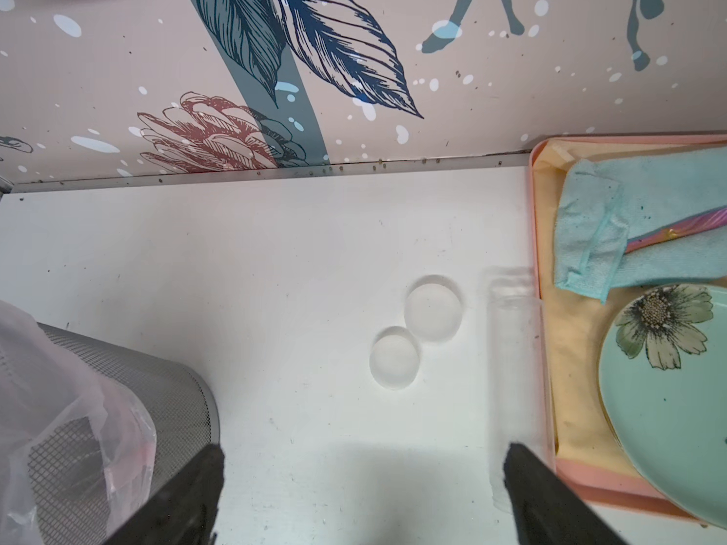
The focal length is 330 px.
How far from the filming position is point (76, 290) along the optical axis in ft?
1.58

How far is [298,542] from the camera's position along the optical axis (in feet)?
1.09

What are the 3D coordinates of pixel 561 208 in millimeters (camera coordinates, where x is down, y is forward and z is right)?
(-70, 391, 235)

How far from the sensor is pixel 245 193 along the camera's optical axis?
0.49 meters

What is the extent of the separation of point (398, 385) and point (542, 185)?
289 millimetres

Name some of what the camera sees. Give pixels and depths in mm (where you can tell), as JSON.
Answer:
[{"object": "light blue cloth", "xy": [681, 197], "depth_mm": 372}, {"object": "tall narrow clear tube", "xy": [517, 379]}, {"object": "iridescent utensil", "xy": [702, 219], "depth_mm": 364}, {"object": "pink tray", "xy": [537, 197], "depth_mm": 408}]

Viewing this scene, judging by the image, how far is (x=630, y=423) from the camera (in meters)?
0.31

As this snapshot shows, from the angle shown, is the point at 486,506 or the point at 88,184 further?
the point at 88,184

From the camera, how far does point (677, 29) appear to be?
319mm

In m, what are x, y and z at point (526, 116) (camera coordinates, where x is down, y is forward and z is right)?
(-0.185, 0.420, 0.208)

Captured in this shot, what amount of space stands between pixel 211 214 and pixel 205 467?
0.46 meters

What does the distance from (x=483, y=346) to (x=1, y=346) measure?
384mm

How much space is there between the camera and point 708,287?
1.071 ft

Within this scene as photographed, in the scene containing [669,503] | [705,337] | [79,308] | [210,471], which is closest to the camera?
[210,471]

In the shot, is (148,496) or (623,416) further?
(623,416)

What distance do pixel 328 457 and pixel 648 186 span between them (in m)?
0.46

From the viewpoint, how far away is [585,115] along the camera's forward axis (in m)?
0.41

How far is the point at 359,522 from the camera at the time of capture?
1.083 feet
